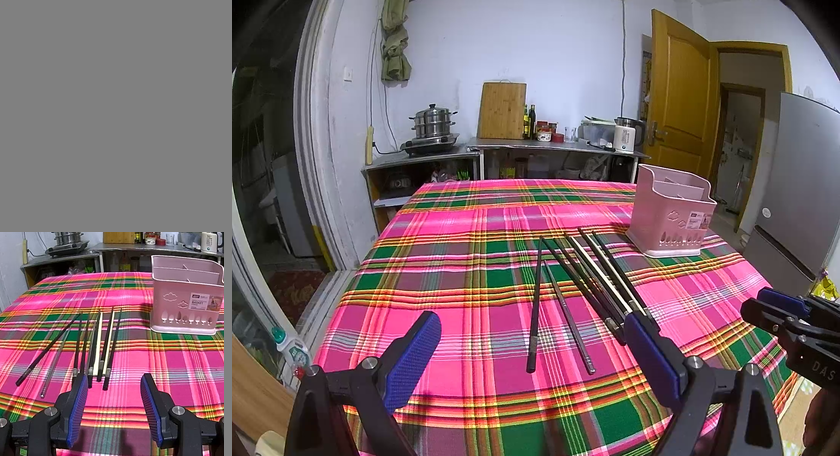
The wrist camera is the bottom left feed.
Estimate the distance from the camera to the chopsticks seen at (91, 349). Answer in cm.

around 30.9 centimetres

Let me know whether the woven plaid tablecloth seen at (210, 371) is farther from the camera than 9.9 centimetres. Answer yes or no.

yes

Camera-to-pink plastic utensil basket seen at (187, 301) range, in cm?

around 28.9 centimetres

